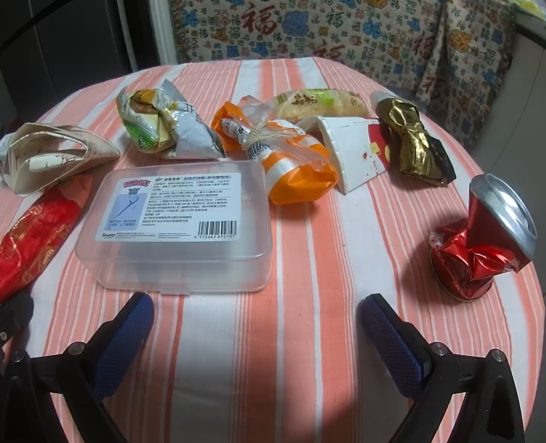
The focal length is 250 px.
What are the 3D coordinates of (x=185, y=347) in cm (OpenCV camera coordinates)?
(-3.9, 5.7, 9.6)

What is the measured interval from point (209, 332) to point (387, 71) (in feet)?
3.306

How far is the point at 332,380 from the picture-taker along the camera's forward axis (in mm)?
89

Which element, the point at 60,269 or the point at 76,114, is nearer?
the point at 60,269

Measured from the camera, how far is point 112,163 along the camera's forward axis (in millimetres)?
169

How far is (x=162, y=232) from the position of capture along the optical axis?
93mm

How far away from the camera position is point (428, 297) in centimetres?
11.2

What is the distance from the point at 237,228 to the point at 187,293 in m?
0.044

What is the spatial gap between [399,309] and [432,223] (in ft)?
0.226

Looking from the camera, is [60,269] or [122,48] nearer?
[60,269]

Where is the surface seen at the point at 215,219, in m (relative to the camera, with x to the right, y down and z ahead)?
(-0.024, -0.001, 0.099)

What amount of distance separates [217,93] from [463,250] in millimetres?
261

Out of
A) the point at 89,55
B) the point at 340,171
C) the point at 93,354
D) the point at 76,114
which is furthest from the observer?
the point at 89,55

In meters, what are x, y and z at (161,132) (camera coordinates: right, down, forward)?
(-0.071, -0.058, 0.139)

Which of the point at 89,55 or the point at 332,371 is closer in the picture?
the point at 332,371

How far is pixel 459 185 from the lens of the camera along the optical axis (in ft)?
0.530

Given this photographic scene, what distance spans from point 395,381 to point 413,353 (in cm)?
1.7

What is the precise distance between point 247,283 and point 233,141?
0.327ft

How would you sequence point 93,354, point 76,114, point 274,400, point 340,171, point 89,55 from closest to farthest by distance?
1. point 93,354
2. point 274,400
3. point 340,171
4. point 76,114
5. point 89,55

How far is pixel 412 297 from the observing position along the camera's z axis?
0.371 ft

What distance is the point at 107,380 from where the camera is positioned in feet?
0.183

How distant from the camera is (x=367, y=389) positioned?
3.39 inches

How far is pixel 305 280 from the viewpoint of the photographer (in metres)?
0.119
